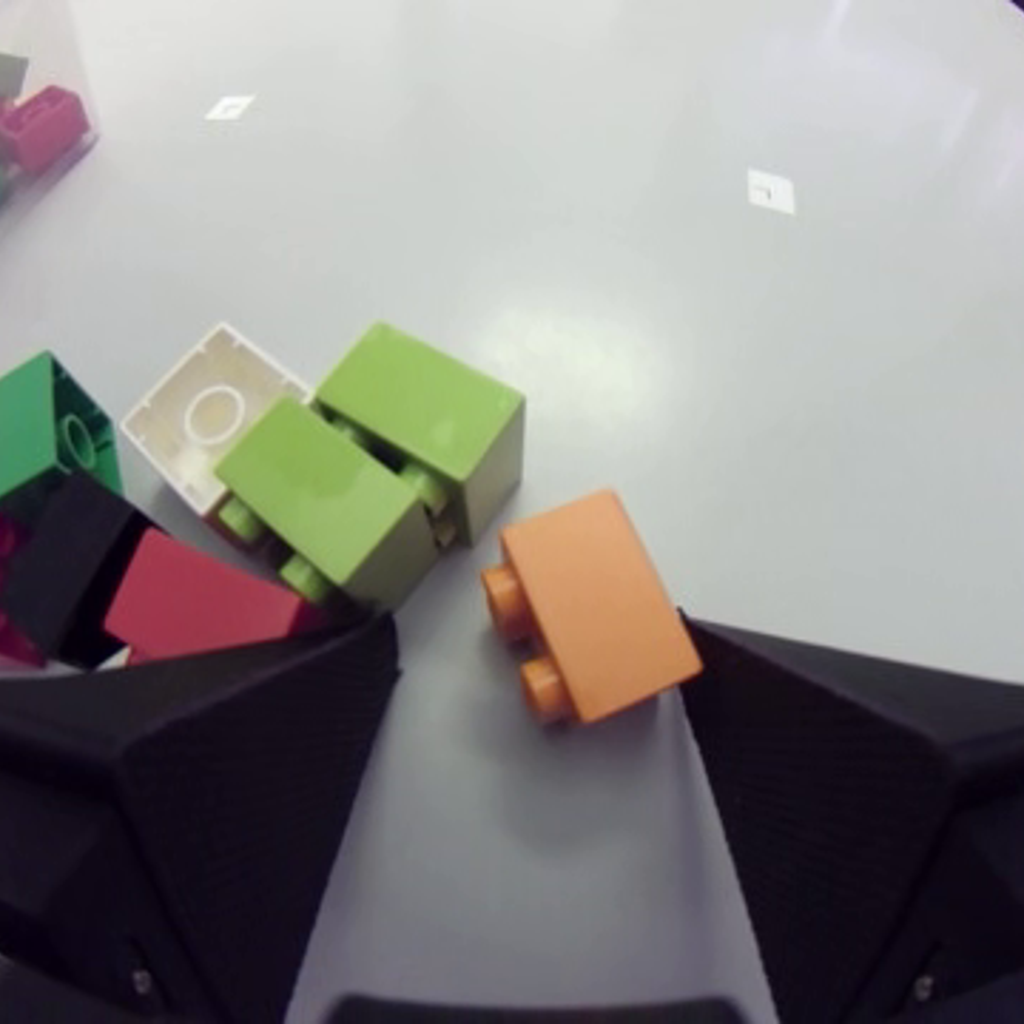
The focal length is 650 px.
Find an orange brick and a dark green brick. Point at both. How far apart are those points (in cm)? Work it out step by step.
Orange brick: pixel (598, 595), depth ≈ 9.4 cm
Dark green brick: pixel (49, 428), depth ≈ 10.0 cm
Gap in the image plane ≈ 10.7 cm
Depth gap = 10.0 - 9.4 = 0.6 cm
Distance = sqrt(gap in the image plane^2 + depth gap^2) = sqrt(10.7^2 + 0.6^2) = 10.7 cm
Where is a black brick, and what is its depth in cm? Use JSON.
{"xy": [78, 541], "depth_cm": 9.0}
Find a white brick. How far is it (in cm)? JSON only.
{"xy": [206, 385], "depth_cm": 11.6}
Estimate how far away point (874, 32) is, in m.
0.26
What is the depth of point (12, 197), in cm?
16.7
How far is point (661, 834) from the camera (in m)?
0.10
